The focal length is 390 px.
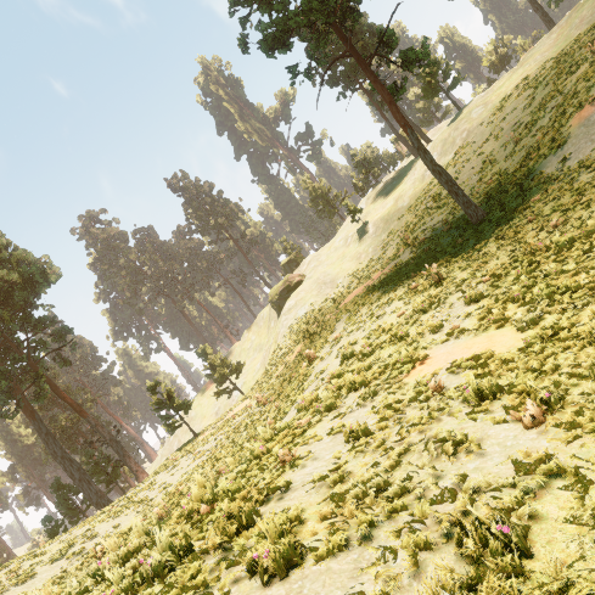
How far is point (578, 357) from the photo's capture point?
6.54 metres

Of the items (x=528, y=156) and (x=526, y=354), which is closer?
(x=526, y=354)

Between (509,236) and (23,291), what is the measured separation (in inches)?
1538

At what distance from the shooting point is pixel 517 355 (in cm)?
754

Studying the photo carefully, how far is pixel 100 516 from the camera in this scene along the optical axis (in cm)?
2020

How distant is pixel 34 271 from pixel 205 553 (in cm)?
3876

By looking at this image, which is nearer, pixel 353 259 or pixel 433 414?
pixel 433 414

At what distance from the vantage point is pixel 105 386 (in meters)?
78.1

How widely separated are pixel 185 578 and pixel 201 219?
240 feet

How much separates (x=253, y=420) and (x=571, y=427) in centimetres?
1859

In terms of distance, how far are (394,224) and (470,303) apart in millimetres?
27261

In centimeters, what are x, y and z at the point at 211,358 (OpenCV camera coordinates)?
(-963, 700, 4386)

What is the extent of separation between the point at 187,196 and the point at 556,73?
5984 cm

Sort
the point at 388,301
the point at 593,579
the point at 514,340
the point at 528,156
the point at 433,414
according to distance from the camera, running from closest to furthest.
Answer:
the point at 593,579
the point at 433,414
the point at 514,340
the point at 388,301
the point at 528,156

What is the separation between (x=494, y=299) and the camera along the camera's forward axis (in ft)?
36.7

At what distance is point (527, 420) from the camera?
517 centimetres

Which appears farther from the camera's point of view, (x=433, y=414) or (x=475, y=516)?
(x=433, y=414)

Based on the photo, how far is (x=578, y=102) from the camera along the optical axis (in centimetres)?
1913

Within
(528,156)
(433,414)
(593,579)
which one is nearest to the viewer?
(593,579)

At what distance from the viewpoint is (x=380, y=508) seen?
446 centimetres

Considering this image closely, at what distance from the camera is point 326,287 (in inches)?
1600

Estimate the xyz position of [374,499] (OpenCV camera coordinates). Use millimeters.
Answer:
(1002, 2627, 4842)

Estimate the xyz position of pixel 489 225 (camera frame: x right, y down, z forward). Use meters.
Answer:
(9.26, -3.38, 18.63)
